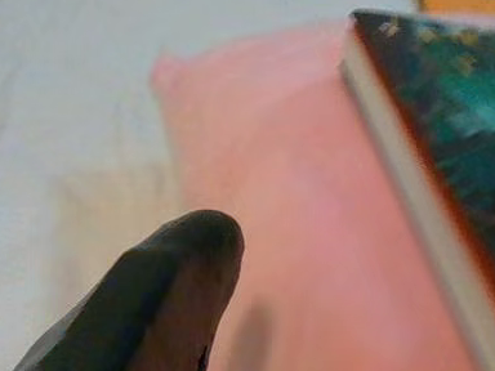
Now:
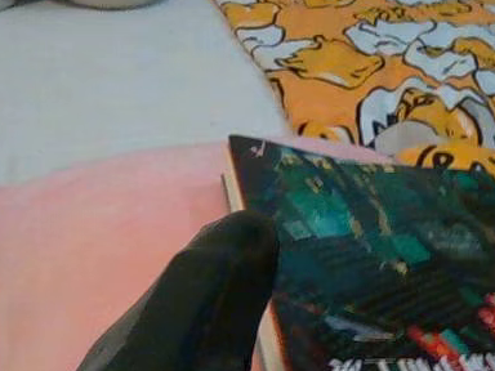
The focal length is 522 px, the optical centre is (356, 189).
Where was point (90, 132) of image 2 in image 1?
[229, 20]
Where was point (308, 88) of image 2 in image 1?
out of view
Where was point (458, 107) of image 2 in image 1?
out of view
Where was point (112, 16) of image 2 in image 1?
out of view
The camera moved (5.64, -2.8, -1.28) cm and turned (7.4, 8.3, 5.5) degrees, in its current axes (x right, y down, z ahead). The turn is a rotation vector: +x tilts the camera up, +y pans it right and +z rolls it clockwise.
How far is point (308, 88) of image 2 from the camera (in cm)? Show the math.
Same point in image 1: out of view, so can't triangulate
Depth by eye ≈ 61.5 cm
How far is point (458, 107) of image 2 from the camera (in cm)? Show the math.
Same point in image 1: out of view, so can't triangulate
Depth by eye ≈ 58.8 cm
